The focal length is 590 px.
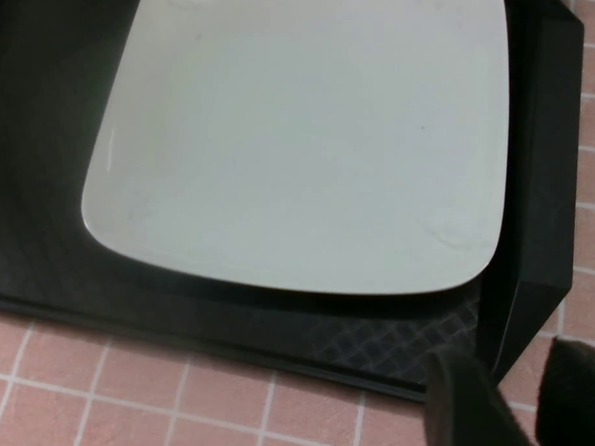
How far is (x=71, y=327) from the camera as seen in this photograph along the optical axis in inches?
13.52

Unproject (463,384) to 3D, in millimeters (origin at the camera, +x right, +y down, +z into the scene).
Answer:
(22, 22, 79)

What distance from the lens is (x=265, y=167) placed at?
37.0cm

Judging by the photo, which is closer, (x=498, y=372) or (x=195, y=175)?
(x=498, y=372)

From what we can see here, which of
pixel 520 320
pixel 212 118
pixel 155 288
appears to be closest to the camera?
pixel 520 320

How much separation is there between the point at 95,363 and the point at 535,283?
0.245 meters

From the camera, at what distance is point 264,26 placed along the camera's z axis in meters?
0.412

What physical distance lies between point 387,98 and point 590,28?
0.490ft

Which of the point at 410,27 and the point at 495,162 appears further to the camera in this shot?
the point at 410,27

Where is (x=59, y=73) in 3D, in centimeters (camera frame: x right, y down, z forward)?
(-16.6, -10.4, 41.2)

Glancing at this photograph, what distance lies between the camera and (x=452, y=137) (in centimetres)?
36.9

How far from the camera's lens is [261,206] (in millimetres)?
360

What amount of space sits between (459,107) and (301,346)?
0.181 metres

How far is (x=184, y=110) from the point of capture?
0.390 meters

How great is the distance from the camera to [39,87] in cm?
40.8

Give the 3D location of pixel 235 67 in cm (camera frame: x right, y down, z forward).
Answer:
(-4.2, -10.6, 40.1)

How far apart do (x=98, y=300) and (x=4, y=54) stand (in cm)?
20.4

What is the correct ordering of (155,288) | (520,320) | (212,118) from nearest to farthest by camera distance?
(520,320) → (155,288) → (212,118)

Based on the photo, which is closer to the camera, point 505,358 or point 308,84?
point 505,358

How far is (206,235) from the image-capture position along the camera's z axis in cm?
35.3

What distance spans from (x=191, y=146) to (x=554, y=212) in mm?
220

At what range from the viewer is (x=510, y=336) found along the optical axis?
0.307m

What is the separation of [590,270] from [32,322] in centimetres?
32.6
